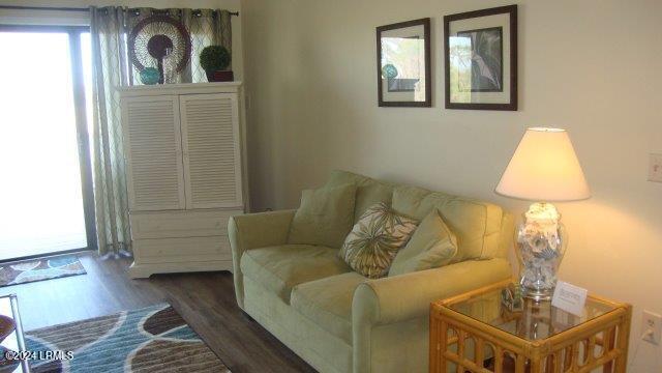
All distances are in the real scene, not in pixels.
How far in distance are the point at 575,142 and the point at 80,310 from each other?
3.22 meters

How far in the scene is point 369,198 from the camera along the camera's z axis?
3.45m

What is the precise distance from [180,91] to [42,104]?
150 cm

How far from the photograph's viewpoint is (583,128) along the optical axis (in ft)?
8.36

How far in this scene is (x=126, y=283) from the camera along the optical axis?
4.40 m

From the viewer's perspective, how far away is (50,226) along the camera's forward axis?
5.23 metres

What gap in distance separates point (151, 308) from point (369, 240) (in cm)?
170

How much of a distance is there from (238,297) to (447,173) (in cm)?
153

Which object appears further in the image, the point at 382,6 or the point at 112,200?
the point at 112,200

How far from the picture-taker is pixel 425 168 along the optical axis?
3.48 meters

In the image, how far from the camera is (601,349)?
8.14 ft

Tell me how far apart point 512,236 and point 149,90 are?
2.89 meters

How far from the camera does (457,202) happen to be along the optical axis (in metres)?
2.88

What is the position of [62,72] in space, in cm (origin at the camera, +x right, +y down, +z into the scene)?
(-232, -99, 499)

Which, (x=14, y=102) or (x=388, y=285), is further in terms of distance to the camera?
(x=14, y=102)

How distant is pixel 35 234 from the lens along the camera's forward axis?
17.0 feet

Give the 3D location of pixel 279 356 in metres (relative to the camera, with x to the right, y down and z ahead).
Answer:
(-0.28, 0.93, 3.16)

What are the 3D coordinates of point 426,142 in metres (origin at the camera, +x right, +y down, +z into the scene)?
(0.57, -0.26, 3.46)

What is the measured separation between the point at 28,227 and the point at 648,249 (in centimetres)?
490

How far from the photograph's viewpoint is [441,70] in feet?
10.8

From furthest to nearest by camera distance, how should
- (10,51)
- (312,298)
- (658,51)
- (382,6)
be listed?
(10,51) > (382,6) > (312,298) > (658,51)

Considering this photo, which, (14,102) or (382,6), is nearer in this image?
(382,6)

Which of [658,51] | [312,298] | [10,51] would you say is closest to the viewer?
[658,51]
